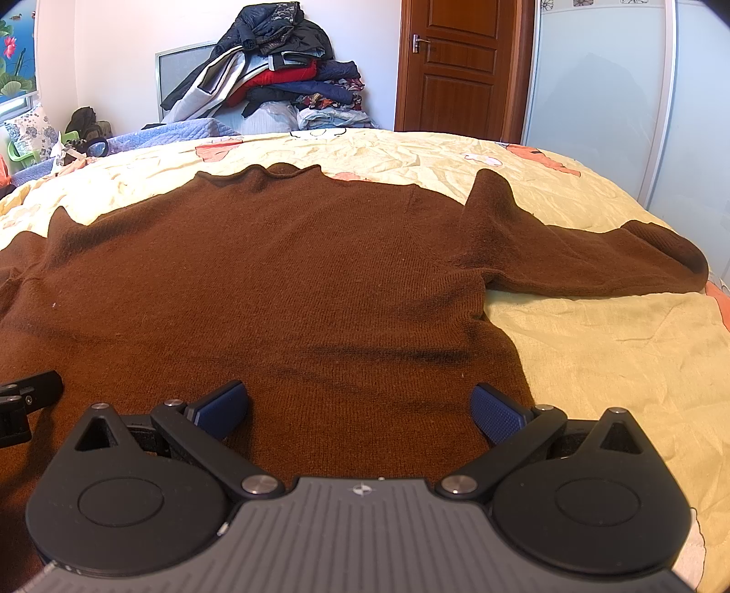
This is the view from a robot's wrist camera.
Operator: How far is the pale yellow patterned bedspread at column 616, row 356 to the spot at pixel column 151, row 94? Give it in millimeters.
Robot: ~2939 millimeters
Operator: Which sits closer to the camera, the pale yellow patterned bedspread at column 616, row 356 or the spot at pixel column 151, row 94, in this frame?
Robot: the pale yellow patterned bedspread at column 616, row 356
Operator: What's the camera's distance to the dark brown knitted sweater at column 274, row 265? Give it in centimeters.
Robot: ~21.6 centimeters
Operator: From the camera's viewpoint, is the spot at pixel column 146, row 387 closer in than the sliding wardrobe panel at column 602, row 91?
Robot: yes
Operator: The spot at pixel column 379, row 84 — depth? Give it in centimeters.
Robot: ~198.3 centimeters
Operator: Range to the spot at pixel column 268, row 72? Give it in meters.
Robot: ~1.486 meters
